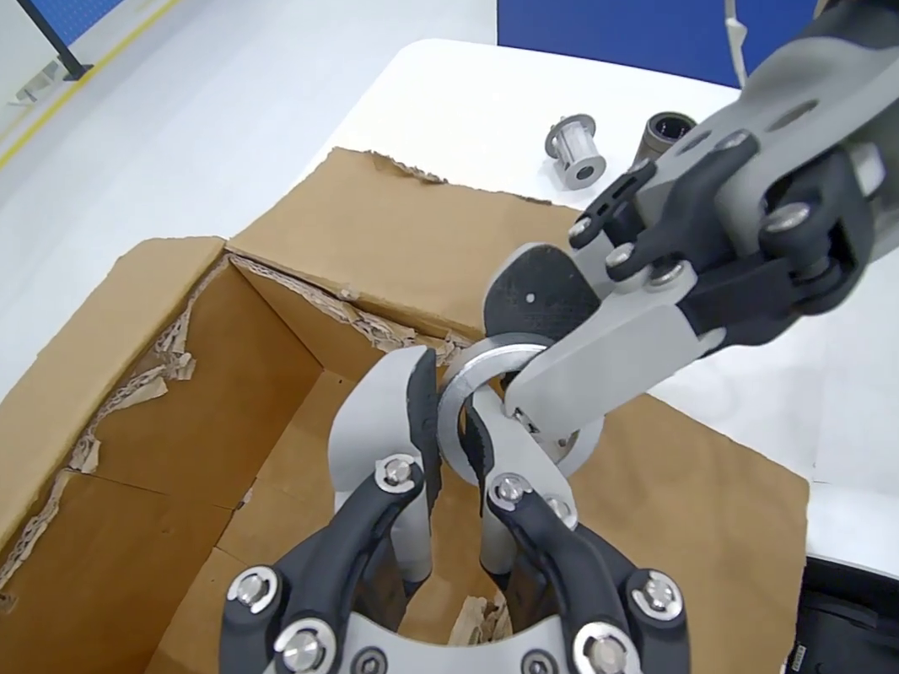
The small silver pulley @ [574, 149] — how wide is it in reality? Tell me briefly.
The true width of the small silver pulley @ [574, 149] is 4.5 cm.
The small silver pulley @ [574, 149]: how long? Tell me briefly.
The longest measurement of the small silver pulley @ [574, 149] is around 7.7 cm.
what depth is the box @ [136, 455] at
Tell me briefly.
From the viewpoint of this photo, the box @ [136, 455] is 23.3 cm away.
Estimate depth: the small silver pulley @ [574, 149]. Tell me briefly.
Looking through the camera, the small silver pulley @ [574, 149] is about 41.8 cm away.
